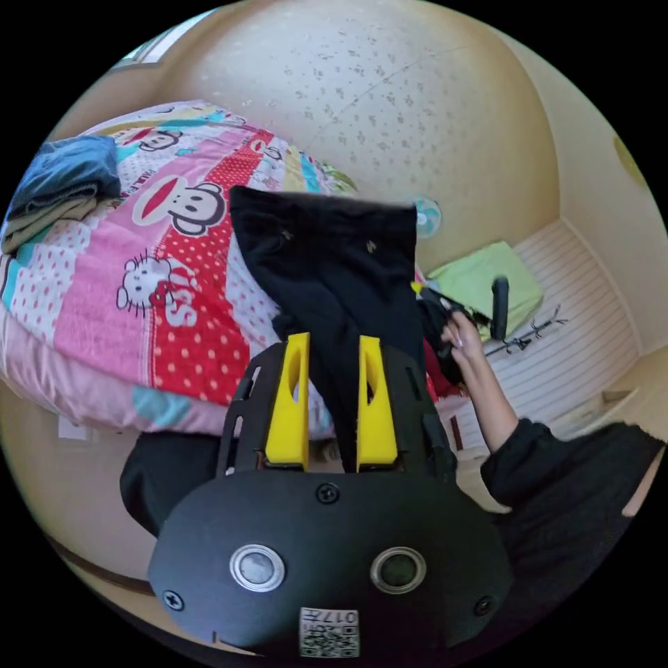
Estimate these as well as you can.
<question>What is the distance between the camera and point (268, 314)?</question>
<answer>0.238m</answer>
<question>Is point (475, 205) less than 0.7m from the camera? Reply YES or NO.</question>
<answer>NO</answer>
<question>Do you think point (463, 181) or point (497, 369) is closer to the camera?</question>
<answer>point (463, 181)</answer>
